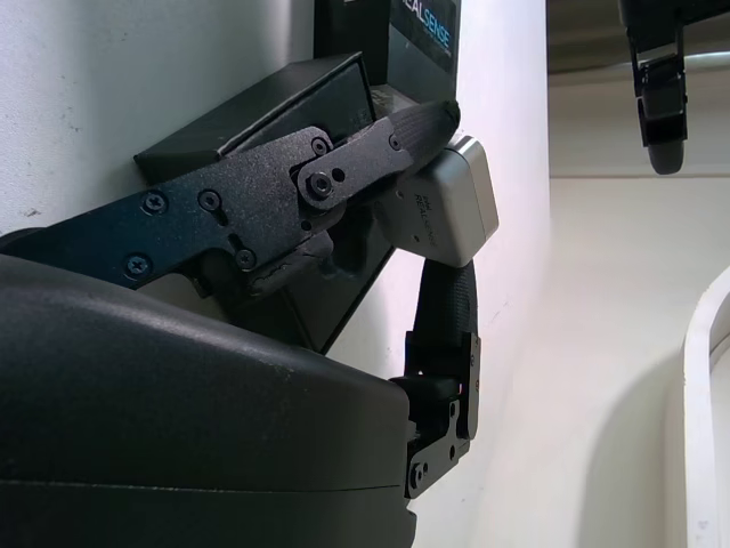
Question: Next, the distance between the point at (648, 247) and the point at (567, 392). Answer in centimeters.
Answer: 43.2 centimeters

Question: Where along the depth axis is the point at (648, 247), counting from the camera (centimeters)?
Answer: 109.1 centimeters

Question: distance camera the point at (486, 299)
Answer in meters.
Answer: 0.530 meters

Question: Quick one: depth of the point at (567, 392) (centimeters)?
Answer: 95.7 centimeters

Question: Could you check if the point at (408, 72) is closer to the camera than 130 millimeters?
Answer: Nope

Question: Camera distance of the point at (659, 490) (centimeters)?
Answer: 82.7 centimeters

